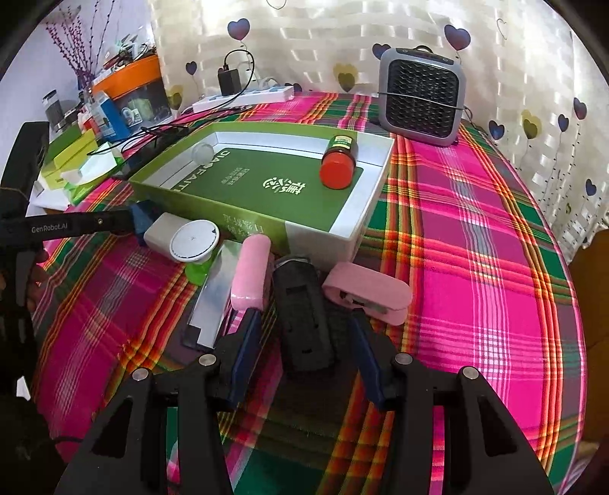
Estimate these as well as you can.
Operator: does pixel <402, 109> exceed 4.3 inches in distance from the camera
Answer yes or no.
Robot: Yes
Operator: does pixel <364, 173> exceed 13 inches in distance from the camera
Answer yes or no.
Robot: No
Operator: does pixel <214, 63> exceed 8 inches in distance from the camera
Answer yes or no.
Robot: Yes
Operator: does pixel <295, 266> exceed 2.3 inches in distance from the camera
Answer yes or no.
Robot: Yes
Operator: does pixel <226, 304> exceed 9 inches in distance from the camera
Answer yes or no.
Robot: No
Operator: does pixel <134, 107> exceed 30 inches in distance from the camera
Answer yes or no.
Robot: No
